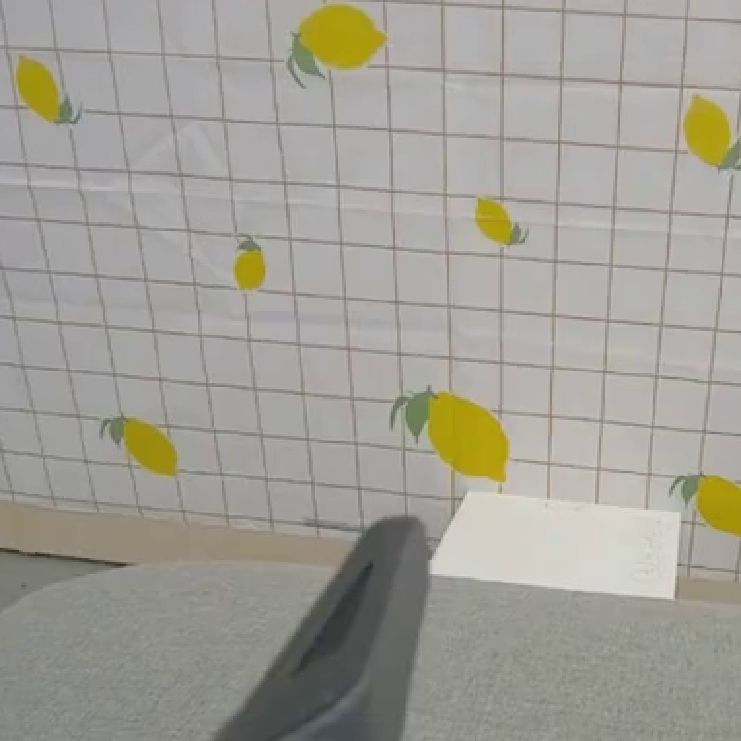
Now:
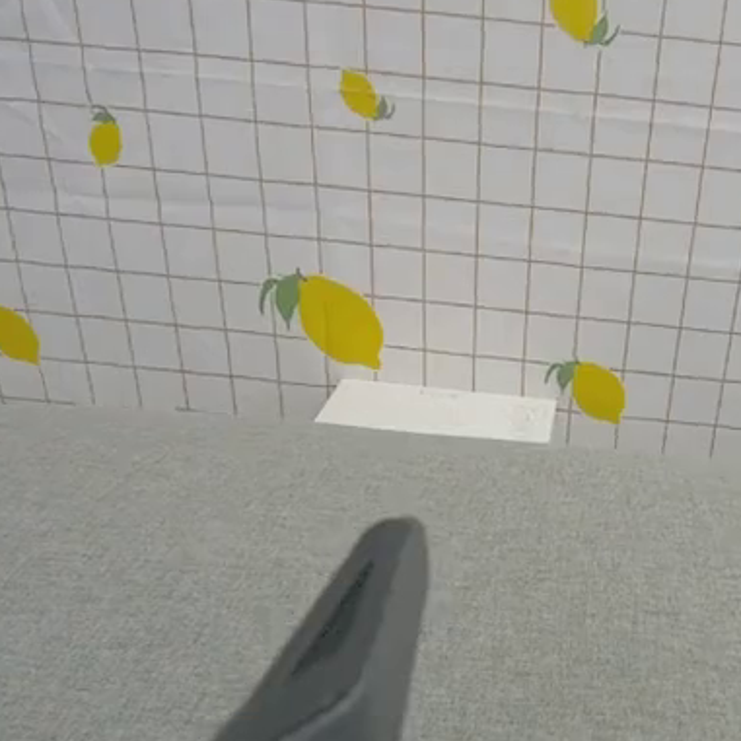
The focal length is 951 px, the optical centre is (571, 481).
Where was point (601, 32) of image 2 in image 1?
[735, 157]
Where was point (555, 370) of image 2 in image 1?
[680, 483]
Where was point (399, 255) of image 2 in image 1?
[528, 373]
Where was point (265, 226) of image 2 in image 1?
[399, 346]
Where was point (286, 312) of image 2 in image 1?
[416, 427]
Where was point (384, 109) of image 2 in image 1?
[518, 235]
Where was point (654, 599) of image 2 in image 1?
out of view
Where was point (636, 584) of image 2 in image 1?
out of view
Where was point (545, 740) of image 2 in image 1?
out of view
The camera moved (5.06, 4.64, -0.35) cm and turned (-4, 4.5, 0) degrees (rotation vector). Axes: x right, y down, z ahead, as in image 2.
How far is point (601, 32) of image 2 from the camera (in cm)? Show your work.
Match in image 1: (735, 157)
Lens distortion: small
With the camera's turn undone = (735, 157) rotated by (4, -4.5, 0) degrees = (662, 85)
Shift in x = 662 - 601 = 61 px
Pixels from centre = 662 - 571 = 91 px
Depth = (focal length * move right - pixels from centre * move ahead) / shift = (951 * 5.06 - 91 * (-0.35)) / 61 = (4812.06 - (-31.85)) / 61 = 4843.91 / 61 = 79.4 cm
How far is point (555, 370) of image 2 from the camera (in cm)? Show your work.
Match in image 1: (680, 483)
Lens distortion: small
With the camera's turn undone = (680, 483) rotated by (4, -4.5, 0) degrees = (605, 417)
Shift in x = 605 - 555 = 50 px
Pixels from centre = 605 - 571 = 34 px
Depth = (focal length * move right - pixels from centre * move ahead) / shift = (951 * 5.06 - 34 * (-0.35)) / 50 = (4812.06 - (-11.9)) / 50 = 4823.96 / 50 = 96.5 cm
